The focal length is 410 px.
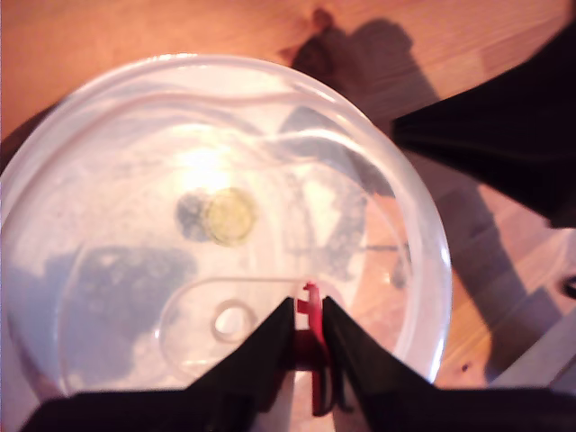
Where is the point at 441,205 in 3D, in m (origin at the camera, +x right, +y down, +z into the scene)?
(0.115, -0.015, 0.327)

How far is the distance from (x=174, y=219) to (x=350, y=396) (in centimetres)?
15.3

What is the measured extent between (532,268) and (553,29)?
221mm

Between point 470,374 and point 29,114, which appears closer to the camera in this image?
point 29,114

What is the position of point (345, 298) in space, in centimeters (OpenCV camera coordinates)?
(3.0, 4.8, 26.1)

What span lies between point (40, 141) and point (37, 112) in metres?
0.031

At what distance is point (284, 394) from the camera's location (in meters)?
0.107

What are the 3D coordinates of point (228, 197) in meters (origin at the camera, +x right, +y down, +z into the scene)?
(-0.039, -0.015, 0.225)

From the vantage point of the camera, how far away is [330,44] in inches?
10.58

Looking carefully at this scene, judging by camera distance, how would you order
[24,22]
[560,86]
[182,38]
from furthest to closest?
[182,38]
[24,22]
[560,86]

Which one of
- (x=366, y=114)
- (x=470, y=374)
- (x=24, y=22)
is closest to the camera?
(x=24, y=22)

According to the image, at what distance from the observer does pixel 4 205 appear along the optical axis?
17.2cm

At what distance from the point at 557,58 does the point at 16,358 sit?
0.263 metres

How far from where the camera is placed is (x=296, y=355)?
0.114 metres

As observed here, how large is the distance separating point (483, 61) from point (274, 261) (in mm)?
244

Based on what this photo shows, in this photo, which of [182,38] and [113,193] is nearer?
[113,193]

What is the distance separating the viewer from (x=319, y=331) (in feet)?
0.383

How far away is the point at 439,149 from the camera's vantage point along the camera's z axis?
7.68 inches

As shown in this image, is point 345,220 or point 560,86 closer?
point 560,86

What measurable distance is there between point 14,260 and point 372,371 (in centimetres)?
16.8

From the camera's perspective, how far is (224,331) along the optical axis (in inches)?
9.06

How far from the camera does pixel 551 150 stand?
0.524 feet

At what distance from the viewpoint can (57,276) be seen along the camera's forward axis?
190 millimetres
